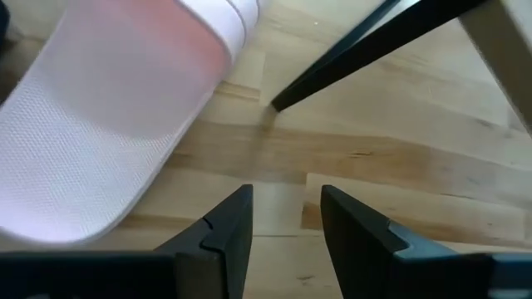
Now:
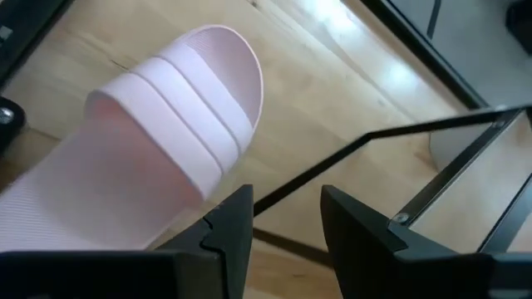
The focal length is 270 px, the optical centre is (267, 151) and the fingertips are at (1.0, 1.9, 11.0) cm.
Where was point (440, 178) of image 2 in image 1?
out of view
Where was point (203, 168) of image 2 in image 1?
[223, 13]
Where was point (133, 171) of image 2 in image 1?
[142, 47]
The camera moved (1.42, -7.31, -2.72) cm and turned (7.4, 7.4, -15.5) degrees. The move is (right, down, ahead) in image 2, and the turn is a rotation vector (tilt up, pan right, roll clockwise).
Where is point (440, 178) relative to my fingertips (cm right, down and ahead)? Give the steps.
Match in image 1: out of view, so can't triangulate
Estimated depth ≈ 14.4 cm
Right of the camera = (x − centre x) × depth / focal length = (440 − 267) × 14.4 / 270 = 9.2 cm
Down from the camera = (y − centre y) × depth / focal length = (178 − 151) × 14.4 / 270 = 1.4 cm
From the fingertips = (right, down, depth) − fingertips = (9.2, 1.4, 14.4) − (1.0, 1.9, 11.0) = (8.2, -0.5, 3.4) cm
Would closing now pinch that exact spot? no
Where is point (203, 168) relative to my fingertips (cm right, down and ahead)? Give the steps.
Match in image 1: (223, 13)
Lens distortion: small
Without the rotation = (223, 13) rotated by (-7.4, -7.4, 15.5) degrees = (223, 41)
Shift in y = 41 − 168 = -127 px
Pixels from centre = 41 − 151 = -110 px
Depth = (focal length × move down − pixels from centre × move ahead) / shift = (270 × (-7.31) − (-110) × (-2.72)) / (-127) = (-1973.7 − 299.2) / (-127) = -2272.9 / (-127) = 17.9 cm
Right of the camera = (x − centre x) × depth / focal length = (203 − 267) × 17.9 / 270 = -4.2 cm
Down from the camera = (y − centre y) × depth / focal length = (168 − 151) × 17.9 / 270 = 1.1 cm
From the fingertips = (right, down, depth) − fingertips = (-4.2, 1.1, 17.9) − (1.0, 1.9, 11.0) = (-5.2, -0.8, 6.9) cm
Would closing now pinch that exact spot? no
